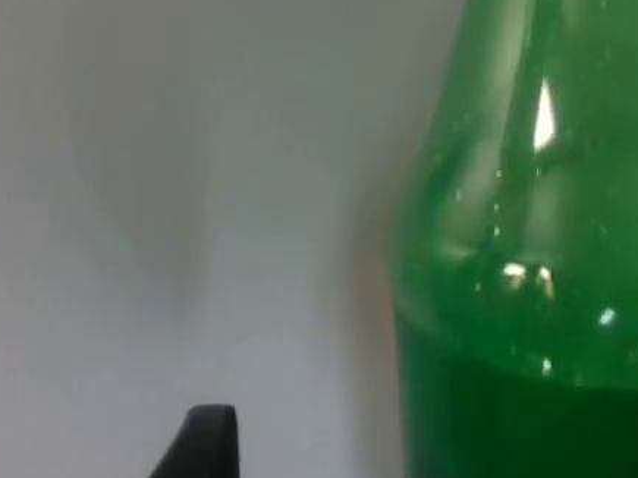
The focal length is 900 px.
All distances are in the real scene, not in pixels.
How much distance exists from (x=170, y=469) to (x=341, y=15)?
0.080 meters

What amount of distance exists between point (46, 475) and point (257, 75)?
81 millimetres

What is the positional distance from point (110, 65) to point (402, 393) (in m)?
0.079

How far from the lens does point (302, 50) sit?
14.6cm

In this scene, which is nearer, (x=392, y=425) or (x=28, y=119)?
(x=28, y=119)

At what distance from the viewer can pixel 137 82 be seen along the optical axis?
144mm

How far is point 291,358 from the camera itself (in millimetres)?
160

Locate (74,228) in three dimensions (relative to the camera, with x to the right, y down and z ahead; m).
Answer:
(-0.041, -0.002, 0.149)

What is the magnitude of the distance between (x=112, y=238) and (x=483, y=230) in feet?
0.209

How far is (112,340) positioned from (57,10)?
2.21 inches

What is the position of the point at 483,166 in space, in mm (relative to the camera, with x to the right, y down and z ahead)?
(28, -12, 155)

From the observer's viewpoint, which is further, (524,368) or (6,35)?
(524,368)

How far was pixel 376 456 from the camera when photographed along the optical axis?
0.548 ft

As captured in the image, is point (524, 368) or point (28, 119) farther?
point (524, 368)

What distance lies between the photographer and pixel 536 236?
0.519ft

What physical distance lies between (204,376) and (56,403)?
0.026 m

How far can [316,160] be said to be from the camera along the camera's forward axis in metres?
0.151

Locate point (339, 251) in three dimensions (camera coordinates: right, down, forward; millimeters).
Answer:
(4, 2, 156)

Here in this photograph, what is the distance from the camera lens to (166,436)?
0.529 feet

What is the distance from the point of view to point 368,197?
0.154 metres

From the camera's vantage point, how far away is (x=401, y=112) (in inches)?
5.92
